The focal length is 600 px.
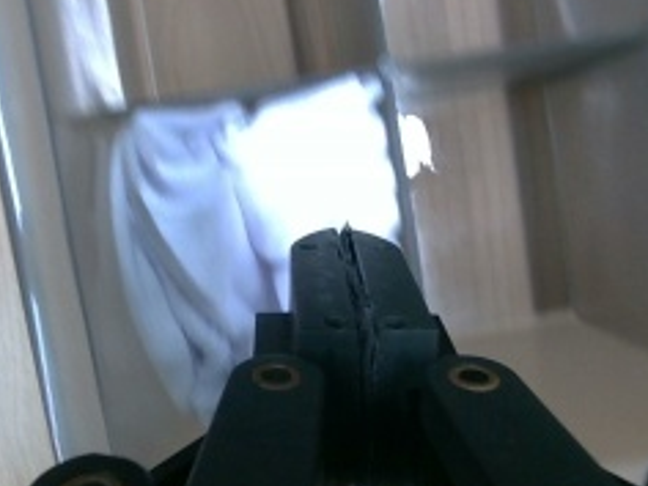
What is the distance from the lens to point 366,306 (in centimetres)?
8.7

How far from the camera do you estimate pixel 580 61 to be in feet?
0.506

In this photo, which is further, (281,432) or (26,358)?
(26,358)

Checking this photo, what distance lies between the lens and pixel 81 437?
168 millimetres

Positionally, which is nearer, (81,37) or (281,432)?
(281,432)

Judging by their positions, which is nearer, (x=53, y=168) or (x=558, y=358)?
(x=53, y=168)

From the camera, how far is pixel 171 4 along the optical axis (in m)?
0.161

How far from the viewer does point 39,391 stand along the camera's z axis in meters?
0.166

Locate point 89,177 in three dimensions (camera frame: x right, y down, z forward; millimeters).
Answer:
(-65, -18, 162)

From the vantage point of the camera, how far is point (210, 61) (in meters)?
0.164

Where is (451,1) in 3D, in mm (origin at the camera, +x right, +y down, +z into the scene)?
(36, -69, 171)

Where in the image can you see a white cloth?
(223, 234)

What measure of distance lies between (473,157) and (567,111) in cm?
2.7

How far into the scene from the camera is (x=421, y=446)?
0.255 ft

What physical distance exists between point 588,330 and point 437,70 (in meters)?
0.090

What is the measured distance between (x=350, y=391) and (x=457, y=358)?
0.015m

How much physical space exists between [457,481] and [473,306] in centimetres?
12.0

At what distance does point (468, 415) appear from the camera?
0.067 meters
